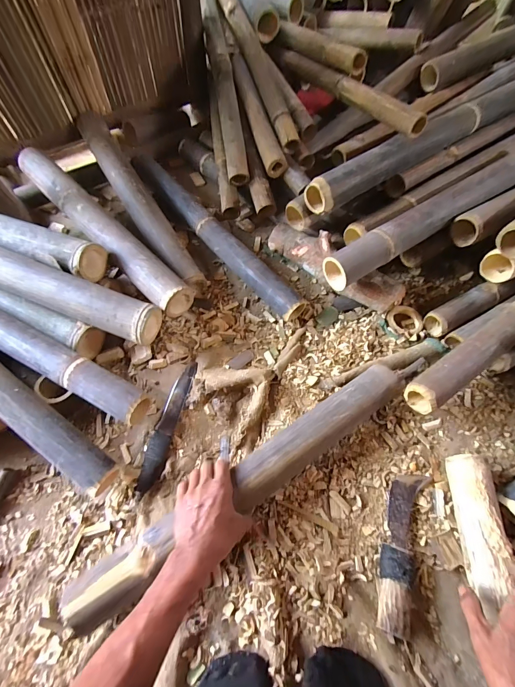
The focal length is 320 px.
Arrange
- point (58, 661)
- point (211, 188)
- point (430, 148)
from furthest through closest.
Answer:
point (211, 188) > point (430, 148) > point (58, 661)

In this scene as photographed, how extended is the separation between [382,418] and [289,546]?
0.945ft

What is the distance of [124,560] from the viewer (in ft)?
1.471

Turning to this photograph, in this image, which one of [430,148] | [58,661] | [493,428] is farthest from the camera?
[430,148]

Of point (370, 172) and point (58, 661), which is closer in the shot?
point (58, 661)

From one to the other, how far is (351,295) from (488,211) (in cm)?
31.1

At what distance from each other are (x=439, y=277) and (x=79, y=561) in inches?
36.82

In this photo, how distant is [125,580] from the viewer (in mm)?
437

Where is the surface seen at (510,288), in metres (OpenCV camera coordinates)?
(0.547, -0.119, 0.683)

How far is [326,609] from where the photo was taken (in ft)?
1.611

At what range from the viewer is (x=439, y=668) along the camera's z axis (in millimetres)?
465

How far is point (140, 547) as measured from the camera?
0.458m

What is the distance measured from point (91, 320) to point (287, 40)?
87.5 centimetres

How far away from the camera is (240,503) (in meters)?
0.488

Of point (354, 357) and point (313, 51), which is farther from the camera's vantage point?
point (313, 51)

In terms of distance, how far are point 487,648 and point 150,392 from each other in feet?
2.016

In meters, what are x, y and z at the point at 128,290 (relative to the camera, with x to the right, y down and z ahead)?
(-0.300, -0.124, 0.737)

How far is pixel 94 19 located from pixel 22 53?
7.19 inches

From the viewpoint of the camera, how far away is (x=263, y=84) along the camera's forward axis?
787 millimetres

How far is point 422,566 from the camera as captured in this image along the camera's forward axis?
0.518 meters

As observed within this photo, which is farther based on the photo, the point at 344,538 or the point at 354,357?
the point at 354,357

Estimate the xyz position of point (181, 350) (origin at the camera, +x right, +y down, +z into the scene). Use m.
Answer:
(-0.164, 0.014, 0.685)

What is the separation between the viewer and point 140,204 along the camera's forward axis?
74.6 centimetres
